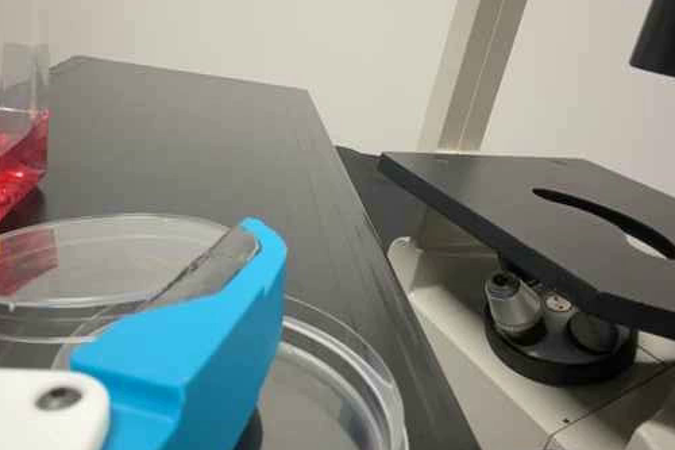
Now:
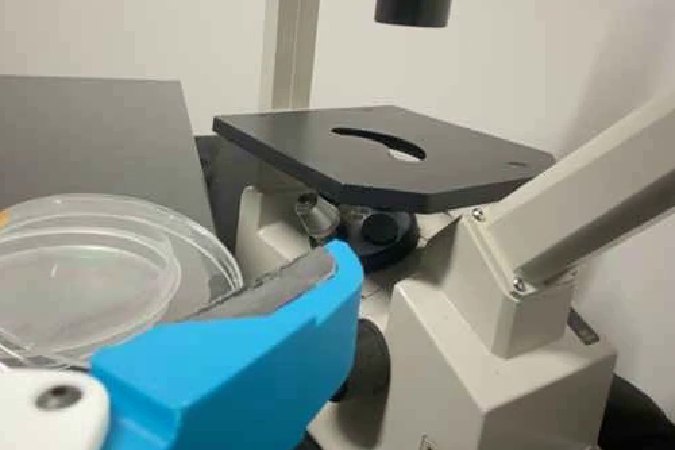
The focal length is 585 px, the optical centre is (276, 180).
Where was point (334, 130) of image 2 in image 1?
[536, 191]
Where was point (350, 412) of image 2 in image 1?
out of view
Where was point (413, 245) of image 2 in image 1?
[631, 357]
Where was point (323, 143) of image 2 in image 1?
[533, 213]
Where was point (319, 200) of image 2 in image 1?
[521, 286]
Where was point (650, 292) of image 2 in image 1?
out of view
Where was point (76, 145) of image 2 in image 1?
[217, 165]
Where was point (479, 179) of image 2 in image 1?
out of view
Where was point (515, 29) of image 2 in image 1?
out of view
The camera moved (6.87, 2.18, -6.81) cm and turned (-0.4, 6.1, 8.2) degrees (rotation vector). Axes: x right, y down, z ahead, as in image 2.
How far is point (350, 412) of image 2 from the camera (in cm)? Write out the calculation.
Same point in image 1: out of view, so can't triangulate
Estimated depth ≈ 36.2 cm
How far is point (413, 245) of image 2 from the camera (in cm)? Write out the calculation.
Same point in image 1: (631, 357)
Lens distortion: small
With the camera's turn undone = (631, 357) rotated by (0.4, -6.1, -8.2) degrees = (570, 298)
Parallax in x = 570 - 413 = 157 px
Pixels from centre = 570 - 276 = 294 px
Depth = (focal length × move right - pixels from centre × move ahead) / parallax = (585 × 6.87 - 294 × (-6.81)) / 157 = (4018.95 - (-2002.14)) / 157 = 6021.09 / 157 = 38.4 cm
